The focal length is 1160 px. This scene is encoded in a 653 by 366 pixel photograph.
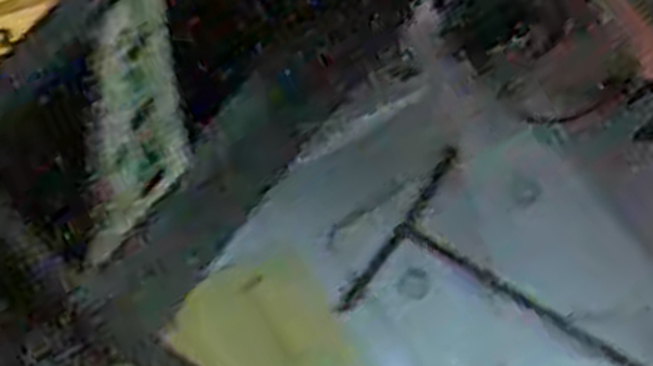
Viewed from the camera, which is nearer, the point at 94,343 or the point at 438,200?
the point at 94,343

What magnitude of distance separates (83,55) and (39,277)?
0.636ft

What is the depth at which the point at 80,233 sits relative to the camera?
1.006 metres

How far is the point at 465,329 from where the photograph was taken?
1.014 m

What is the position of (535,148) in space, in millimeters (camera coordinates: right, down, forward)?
(192, -31, 1061)

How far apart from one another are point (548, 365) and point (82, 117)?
1.484 feet

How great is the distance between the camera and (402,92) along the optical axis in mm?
1082

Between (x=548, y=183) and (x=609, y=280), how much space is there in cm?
10.9

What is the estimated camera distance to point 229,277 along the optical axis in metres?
1.058

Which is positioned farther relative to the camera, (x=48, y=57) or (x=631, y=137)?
(x=631, y=137)

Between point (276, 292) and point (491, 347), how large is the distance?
0.202 m

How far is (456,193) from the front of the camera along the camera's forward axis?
1099mm

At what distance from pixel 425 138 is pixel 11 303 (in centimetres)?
39.8

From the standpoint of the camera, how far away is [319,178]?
108.5 cm

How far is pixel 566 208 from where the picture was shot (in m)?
1.051

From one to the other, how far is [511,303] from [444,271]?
6.5 cm

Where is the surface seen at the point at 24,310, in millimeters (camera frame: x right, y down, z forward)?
(-256, 108, 999)

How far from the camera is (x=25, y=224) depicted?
3.291 ft

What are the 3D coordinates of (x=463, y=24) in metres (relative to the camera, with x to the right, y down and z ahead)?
(0.128, -0.148, 1.072)

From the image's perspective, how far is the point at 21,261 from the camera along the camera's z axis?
1.001 meters
